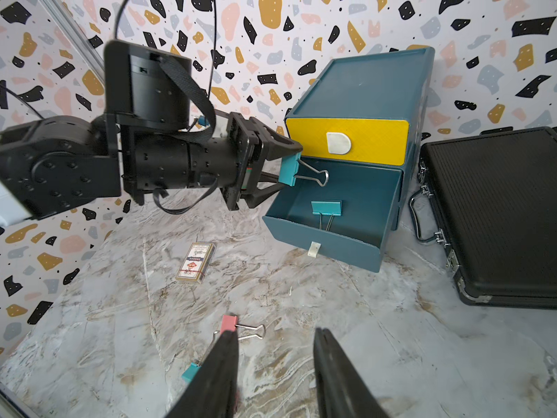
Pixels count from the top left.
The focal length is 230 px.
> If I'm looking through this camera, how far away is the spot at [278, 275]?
The camera is 46.0 cm from the spot at [278, 275].
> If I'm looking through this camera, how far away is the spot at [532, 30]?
The camera is 38.9 cm from the spot at [532, 30].
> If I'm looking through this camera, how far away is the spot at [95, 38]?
The camera is 65.9 cm from the spot at [95, 38].
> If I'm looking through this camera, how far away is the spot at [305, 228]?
The camera is 34.2 cm from the spot at [305, 228].
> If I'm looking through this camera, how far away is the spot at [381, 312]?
The camera is 36.7 cm from the spot at [381, 312].
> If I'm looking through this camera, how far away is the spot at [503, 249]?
The camera is 31.4 cm from the spot at [503, 249].
